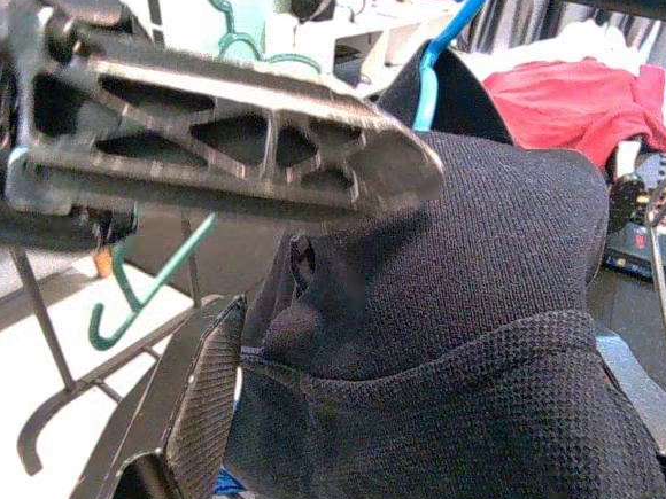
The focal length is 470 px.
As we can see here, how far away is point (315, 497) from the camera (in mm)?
105

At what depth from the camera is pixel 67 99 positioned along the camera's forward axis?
0.244 feet

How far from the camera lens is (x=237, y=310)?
0.098m

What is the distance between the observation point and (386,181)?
87 mm

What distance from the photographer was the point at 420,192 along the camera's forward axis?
89mm

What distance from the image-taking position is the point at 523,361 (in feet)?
0.224

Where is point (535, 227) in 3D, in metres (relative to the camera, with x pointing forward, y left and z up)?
(0.080, -0.035, 0.004)

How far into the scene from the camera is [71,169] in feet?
0.250

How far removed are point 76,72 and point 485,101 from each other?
0.123m

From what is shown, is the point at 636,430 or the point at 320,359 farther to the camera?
the point at 320,359

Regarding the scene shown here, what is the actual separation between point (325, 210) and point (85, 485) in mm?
56

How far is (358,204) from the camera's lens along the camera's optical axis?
0.087 meters

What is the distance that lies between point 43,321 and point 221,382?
706 mm

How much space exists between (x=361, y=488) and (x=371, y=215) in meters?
0.055

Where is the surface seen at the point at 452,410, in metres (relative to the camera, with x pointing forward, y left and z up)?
(0.076, -0.020, -0.026)

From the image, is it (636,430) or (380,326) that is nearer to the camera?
(636,430)

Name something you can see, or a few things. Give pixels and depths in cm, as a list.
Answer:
- draped shoulder (496,278): 7.8 cm
